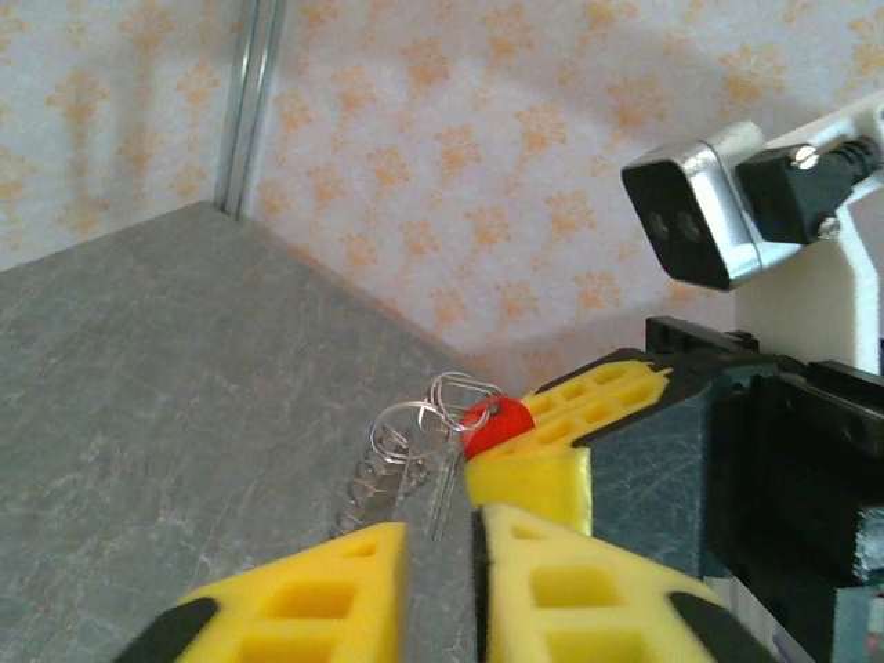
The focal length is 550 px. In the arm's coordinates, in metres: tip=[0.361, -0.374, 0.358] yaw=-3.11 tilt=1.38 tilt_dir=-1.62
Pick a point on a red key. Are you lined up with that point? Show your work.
Red key: at (511, 417)
Where the gripper would land, going straight down: below the image
Gap right in the image ≈ 0.032 m
Gap up in the image ≈ 0.060 m
Image right, in the arm's axes = (cos(yaw), sin(yaw)) = (cos(-3.11), sin(-3.11)) = (-1.000, -0.032)
Image up, in the arm's axes = (-sin(yaw), cos(yaw)) = (0.032, -1.000)
Move = gap right × image right + gap up × image up = 0.032 × (-1.000, -0.032) + 0.060 × (0.032, -1.000) = (-0.030, -0.061) m
Target = tip + move = (0.361, -0.374) + (-0.030, -0.061) = (0.331, -0.435) m
Distance to move = √((-0.030)² + (-0.061)²) = 0.068 m
Lined up (within 0.02 m)? 0.068 ≥ 0.02, so no
